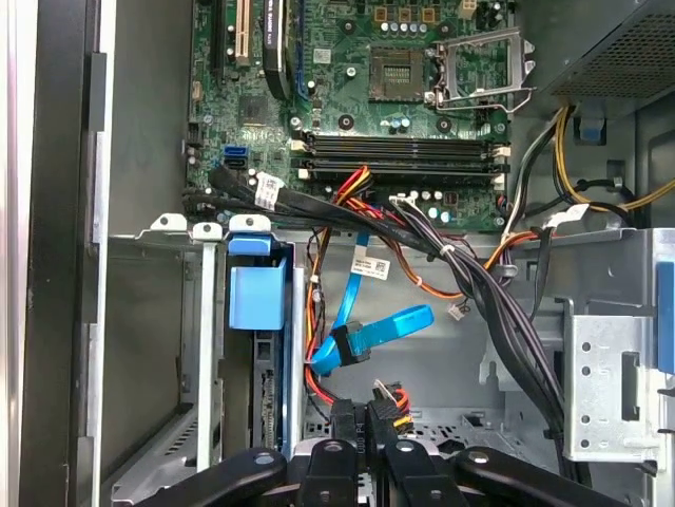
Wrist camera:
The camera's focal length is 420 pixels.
Question: What's the distance from my viewpoint to the surface at (513, 407)? A rough figure will do.
Answer: Estimated at 308 mm.

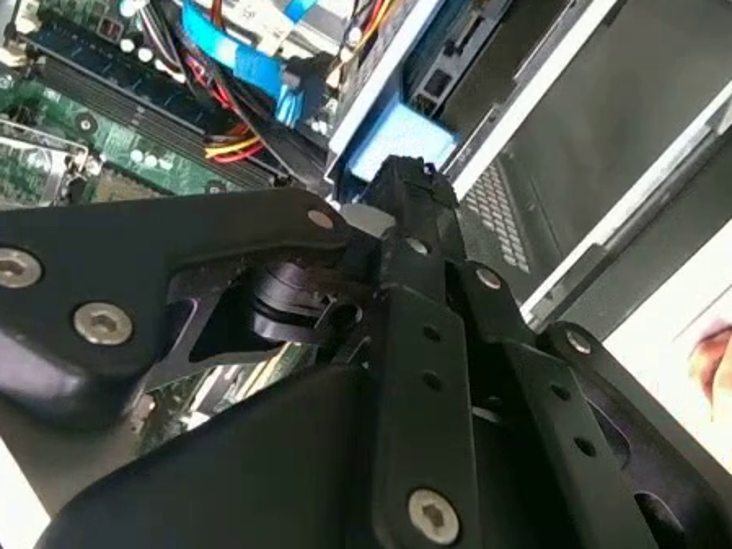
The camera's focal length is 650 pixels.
Question: What's the distance from my viewpoint to the surface at (8, 380)? A rough figure will do.
Answer: Estimated at 65 mm.

